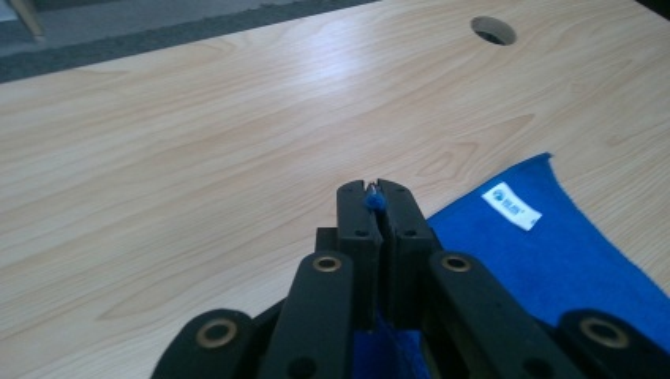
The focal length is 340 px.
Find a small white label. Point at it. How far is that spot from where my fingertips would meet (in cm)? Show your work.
Where the fingertips would meet: at (364, 212), depth ≈ 11.4 cm
Small white label: at (501, 198), depth ≈ 22.8 cm
Forward = object depth − fingertip depth = 22.8 − 11.4 = 11.4 cm
Right of the fingertips ≈ 10.1 cm
Down from the fingertips ≈ -0.2 cm
Total distance = √(forward² + right² + down²) = √(11.4² + 10.1² + (-0.2)²) = 15.2 cm
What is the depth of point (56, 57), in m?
1.015
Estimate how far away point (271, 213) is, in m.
0.202
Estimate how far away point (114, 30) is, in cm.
111.6
